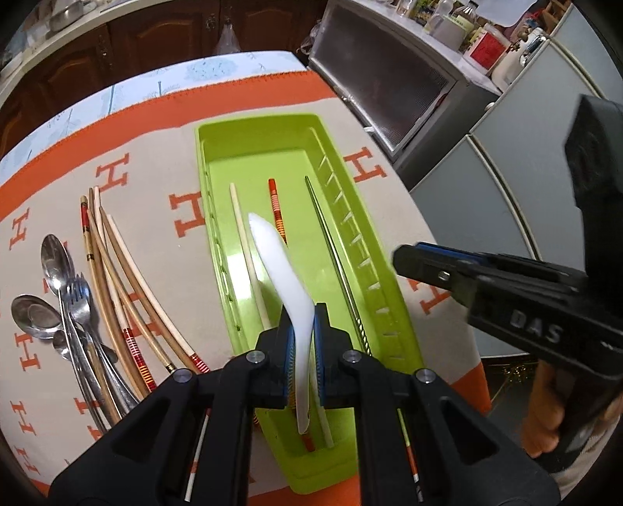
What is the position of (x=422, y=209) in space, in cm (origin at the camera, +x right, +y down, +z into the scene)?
(33.1, -9.9, 61.5)

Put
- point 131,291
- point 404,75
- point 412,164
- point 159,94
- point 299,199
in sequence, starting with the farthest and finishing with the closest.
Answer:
point 412,164 > point 404,75 > point 159,94 > point 299,199 > point 131,291

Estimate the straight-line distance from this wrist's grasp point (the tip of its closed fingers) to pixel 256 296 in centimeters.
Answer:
6.2

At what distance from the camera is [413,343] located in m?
0.150

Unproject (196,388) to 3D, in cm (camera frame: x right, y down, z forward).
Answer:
(-3.6, 4.7, 6.3)

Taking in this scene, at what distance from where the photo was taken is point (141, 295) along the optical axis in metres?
0.156

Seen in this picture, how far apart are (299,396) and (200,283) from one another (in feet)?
0.374

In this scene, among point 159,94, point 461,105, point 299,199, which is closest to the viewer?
point 299,199

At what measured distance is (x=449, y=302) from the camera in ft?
0.696

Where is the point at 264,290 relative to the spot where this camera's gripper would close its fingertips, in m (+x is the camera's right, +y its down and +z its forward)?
(-0.031, 0.000, 0.052)

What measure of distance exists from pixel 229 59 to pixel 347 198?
345 mm

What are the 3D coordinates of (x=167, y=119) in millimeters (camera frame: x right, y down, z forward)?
(-166, -151, 227)

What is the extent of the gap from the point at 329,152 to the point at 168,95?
0.245 meters

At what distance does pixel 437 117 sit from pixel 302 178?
444mm

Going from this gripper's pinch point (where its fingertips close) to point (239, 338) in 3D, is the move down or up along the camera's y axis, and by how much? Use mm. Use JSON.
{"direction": "down", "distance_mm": 23}

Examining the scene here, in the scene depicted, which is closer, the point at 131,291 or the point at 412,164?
the point at 131,291

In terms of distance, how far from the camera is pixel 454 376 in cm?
18.5

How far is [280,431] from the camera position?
0.461 feet

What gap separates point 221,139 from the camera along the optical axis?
198 mm

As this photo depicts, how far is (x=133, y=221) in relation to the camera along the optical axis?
0.178 meters

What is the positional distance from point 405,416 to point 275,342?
0.190 feet

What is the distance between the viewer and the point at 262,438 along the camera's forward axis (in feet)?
0.459

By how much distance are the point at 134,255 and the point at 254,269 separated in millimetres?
109

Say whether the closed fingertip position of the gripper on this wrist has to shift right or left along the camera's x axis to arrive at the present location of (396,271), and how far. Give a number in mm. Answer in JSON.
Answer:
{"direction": "right", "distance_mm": 55}

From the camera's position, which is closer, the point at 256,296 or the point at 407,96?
the point at 256,296

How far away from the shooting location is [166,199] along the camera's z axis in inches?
7.60

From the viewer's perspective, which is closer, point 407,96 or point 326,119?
point 326,119
